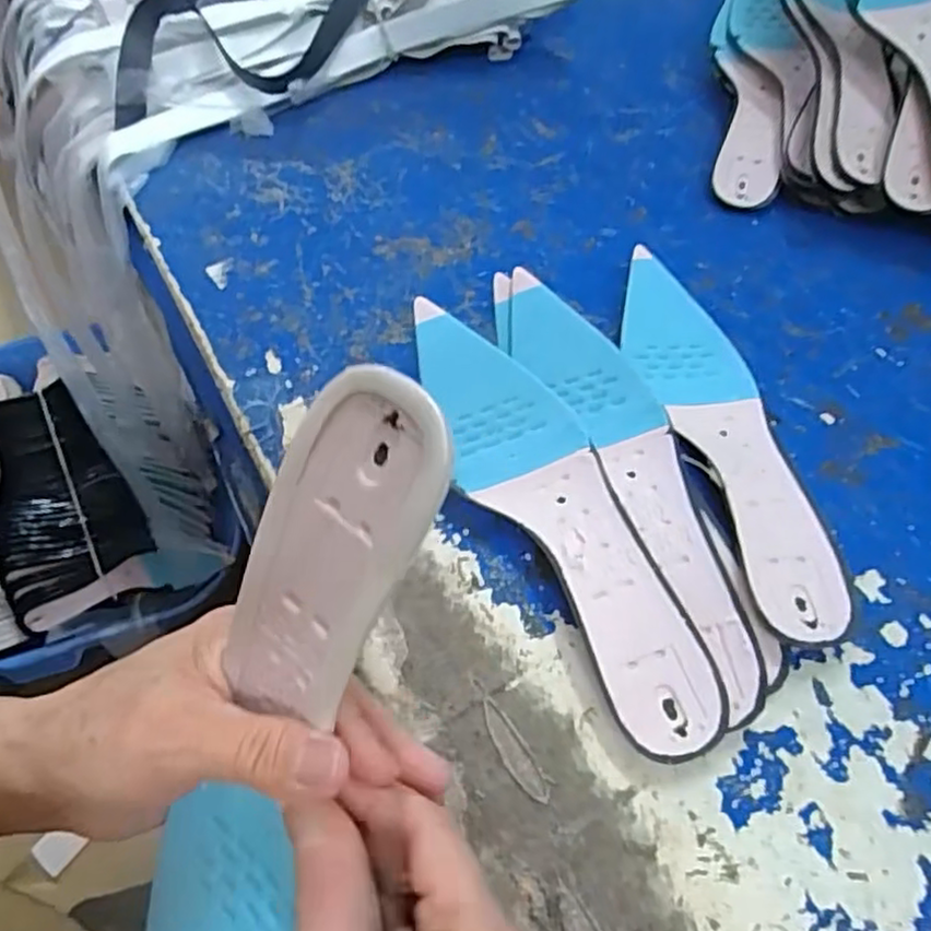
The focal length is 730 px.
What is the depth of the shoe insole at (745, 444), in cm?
40.4
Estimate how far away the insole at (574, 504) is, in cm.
36.3
